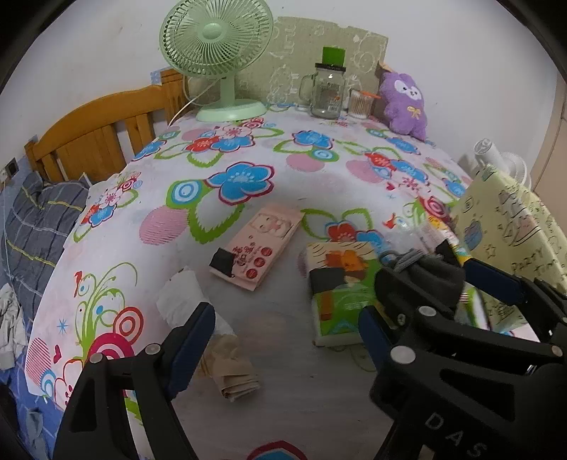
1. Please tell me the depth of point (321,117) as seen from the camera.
0.446 metres.
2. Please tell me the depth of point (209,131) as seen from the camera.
0.363 metres.
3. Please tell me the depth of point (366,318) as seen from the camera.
0.097 metres.
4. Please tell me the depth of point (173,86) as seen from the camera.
0.420 metres.
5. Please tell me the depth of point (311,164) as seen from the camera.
0.283 metres.
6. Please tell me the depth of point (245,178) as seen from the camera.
0.250 metres.
